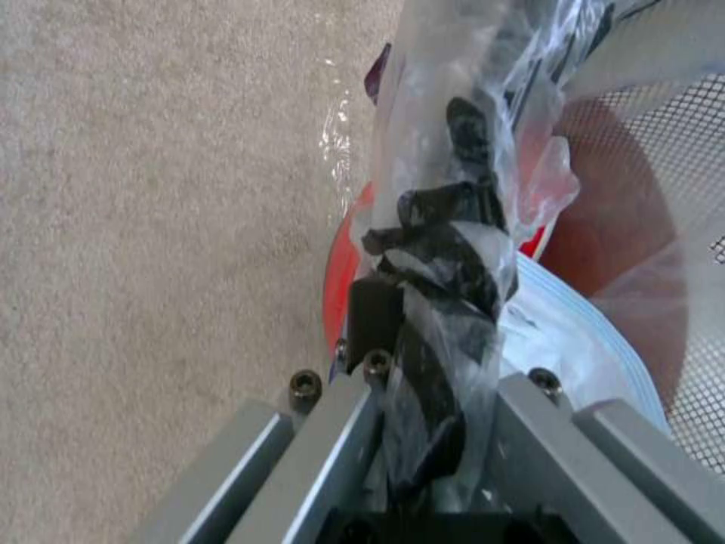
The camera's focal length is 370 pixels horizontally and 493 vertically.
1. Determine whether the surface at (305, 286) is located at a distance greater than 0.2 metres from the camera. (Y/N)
Y.
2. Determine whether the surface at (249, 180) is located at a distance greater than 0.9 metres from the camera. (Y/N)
N.
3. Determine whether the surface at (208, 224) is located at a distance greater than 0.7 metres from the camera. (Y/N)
N.
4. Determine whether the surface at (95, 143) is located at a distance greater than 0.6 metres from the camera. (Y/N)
N.
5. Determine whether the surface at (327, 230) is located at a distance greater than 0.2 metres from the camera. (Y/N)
Y.
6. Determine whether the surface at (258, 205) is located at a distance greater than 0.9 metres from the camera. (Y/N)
N.
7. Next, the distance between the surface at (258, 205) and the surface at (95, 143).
~0.153 metres
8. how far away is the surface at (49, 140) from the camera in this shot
The camera is 0.331 metres from the surface at (49, 140).
